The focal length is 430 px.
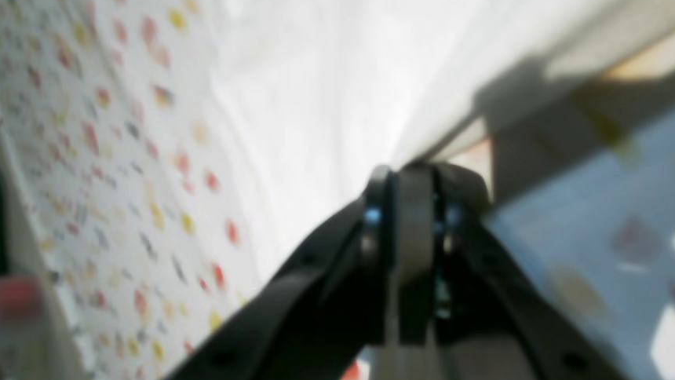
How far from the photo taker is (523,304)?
6.9 centimetres

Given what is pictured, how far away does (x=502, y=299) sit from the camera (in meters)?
0.070

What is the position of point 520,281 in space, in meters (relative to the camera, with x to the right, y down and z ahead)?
(0.035, 0.017, 0.075)

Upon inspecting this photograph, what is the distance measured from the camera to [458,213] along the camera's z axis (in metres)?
0.094

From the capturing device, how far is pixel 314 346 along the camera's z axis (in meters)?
0.079

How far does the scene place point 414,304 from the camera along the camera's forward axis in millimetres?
91

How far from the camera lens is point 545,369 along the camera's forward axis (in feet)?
0.183

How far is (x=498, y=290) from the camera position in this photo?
73 millimetres

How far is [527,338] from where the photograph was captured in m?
0.061

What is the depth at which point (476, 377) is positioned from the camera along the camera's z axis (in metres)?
0.080

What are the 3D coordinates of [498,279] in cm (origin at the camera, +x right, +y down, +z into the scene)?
(3.0, 1.7, 7.6)

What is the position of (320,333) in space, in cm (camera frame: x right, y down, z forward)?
(-0.3, 2.8, 8.2)
